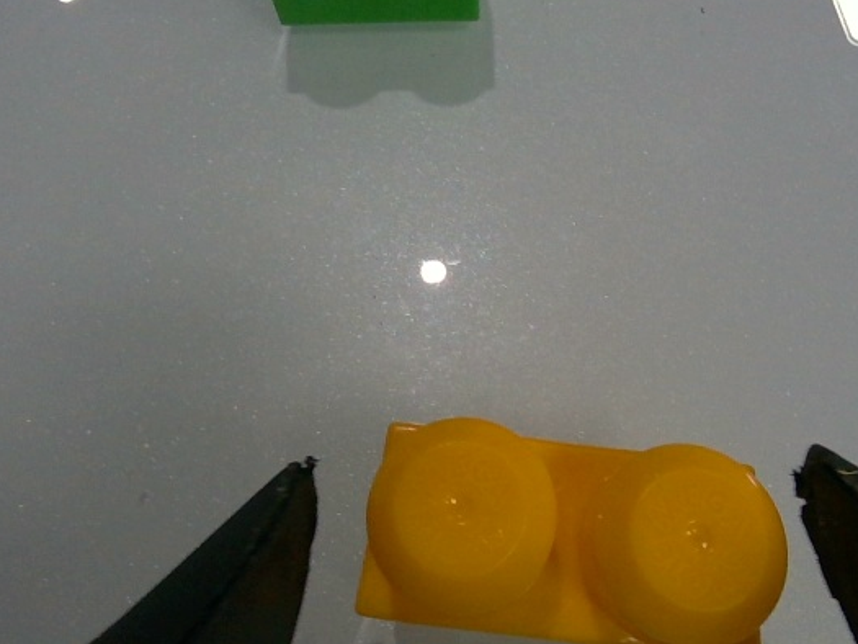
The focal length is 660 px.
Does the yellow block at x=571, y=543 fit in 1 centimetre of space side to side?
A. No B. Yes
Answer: A.
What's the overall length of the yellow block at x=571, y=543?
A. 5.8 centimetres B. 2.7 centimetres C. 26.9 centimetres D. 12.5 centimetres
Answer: A.
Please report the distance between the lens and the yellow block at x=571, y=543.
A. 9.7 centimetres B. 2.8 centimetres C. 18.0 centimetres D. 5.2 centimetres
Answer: A.
